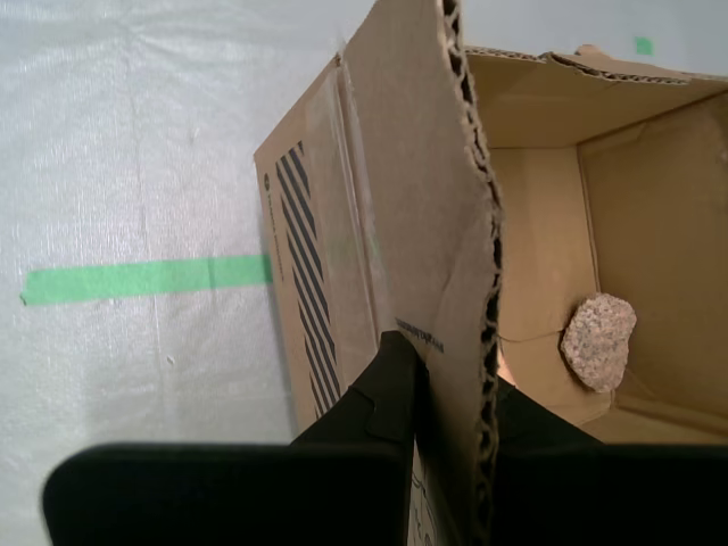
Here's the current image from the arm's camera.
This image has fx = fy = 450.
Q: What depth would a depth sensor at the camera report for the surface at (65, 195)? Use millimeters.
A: The depth of the surface at (65, 195) is 228 mm.
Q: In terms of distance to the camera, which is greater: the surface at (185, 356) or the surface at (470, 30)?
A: Seen from the camera, of the surface at (185, 356) and the surface at (470, 30) the further one is the surface at (470, 30).
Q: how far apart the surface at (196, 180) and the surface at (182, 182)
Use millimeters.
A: A string stretched from the surface at (196, 180) to the surface at (182, 182) would measure 7 mm.
